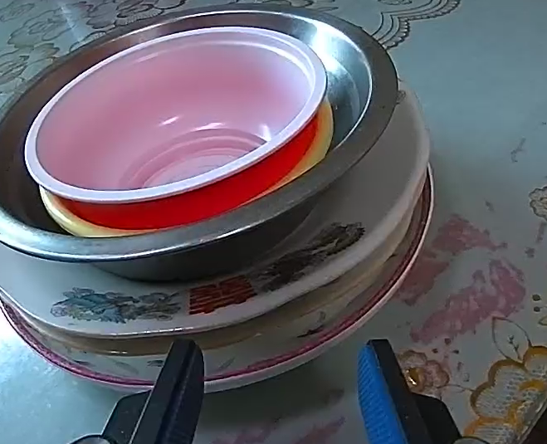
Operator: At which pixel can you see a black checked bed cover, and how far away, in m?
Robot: This image doesn't seem to have a black checked bed cover in it.
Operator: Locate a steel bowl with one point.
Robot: column 358, row 86
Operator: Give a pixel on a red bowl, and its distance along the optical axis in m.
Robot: column 175, row 128, 0.230 metres
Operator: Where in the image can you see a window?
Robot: I don't see a window.
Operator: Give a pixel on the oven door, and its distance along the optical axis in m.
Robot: I can't spot any oven door.
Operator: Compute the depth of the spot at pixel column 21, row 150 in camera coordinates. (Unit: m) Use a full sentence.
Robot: In camera coordinates, the spot at pixel column 21, row 150 has a depth of 0.200 metres.
